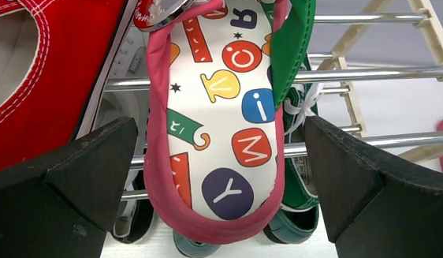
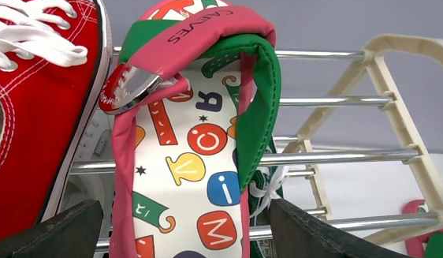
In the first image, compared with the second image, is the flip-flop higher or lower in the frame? higher
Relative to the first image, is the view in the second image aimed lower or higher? higher
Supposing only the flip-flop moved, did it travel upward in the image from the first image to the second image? no
